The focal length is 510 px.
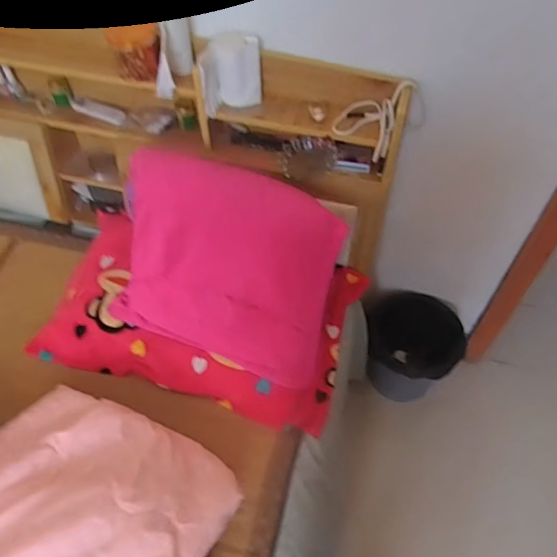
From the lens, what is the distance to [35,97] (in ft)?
4.196

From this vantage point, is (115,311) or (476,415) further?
(476,415)

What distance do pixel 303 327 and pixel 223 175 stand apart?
351mm

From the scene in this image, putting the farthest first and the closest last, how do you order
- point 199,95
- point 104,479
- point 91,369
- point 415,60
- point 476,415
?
1. point 476,415
2. point 415,60
3. point 91,369
4. point 199,95
5. point 104,479

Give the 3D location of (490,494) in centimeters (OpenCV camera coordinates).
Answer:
(61.9, 63.0, 148.4)

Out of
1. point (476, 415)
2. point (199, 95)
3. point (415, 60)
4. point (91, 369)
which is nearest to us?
point (199, 95)

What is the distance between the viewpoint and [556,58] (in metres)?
1.082

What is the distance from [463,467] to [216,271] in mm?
1016

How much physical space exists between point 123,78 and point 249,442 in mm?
808

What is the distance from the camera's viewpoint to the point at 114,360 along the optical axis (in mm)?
1175

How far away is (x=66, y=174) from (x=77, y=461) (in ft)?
2.463

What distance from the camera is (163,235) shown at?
1.048 m

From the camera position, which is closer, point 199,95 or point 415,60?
point 199,95

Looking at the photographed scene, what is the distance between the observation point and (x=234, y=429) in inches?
40.89

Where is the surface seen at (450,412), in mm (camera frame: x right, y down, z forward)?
(523, 407, 1539)

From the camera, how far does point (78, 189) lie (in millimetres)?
1400

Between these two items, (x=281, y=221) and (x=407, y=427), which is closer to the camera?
(x=281, y=221)

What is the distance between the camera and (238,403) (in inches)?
44.05

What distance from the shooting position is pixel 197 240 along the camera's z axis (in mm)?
1034

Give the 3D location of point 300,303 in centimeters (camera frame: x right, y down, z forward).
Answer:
(4.6, 5.3, 104.8)

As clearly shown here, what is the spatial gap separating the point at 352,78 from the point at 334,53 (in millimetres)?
496

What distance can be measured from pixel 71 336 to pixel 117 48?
0.652m

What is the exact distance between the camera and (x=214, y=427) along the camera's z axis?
1035 millimetres
